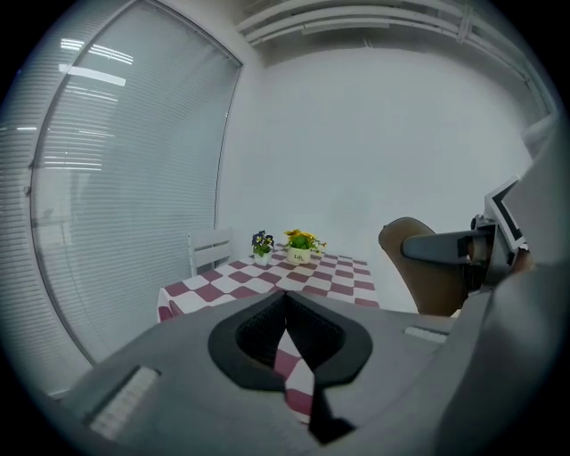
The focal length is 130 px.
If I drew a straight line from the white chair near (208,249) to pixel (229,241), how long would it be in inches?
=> That's roughly 8.1 in.
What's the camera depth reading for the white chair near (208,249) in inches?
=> 33.4 in.
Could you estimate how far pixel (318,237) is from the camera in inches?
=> I'd estimate 35.0 in.
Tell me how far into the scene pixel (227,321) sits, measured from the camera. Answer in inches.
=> 2.4 in.
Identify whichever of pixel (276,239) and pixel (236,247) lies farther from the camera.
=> My answer is pixel (236,247).
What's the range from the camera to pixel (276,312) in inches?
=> 3.5 in or so.
